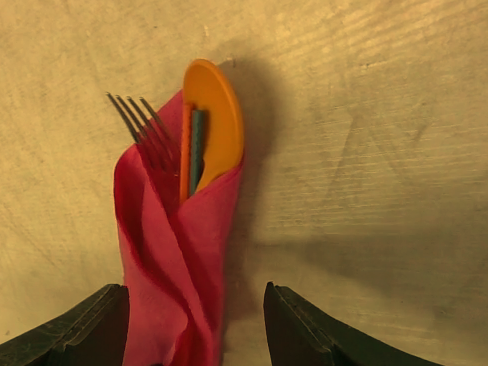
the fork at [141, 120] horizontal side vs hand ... left
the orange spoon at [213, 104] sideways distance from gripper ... 0.009 m to the right
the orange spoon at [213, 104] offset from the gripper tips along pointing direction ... 0.058 m
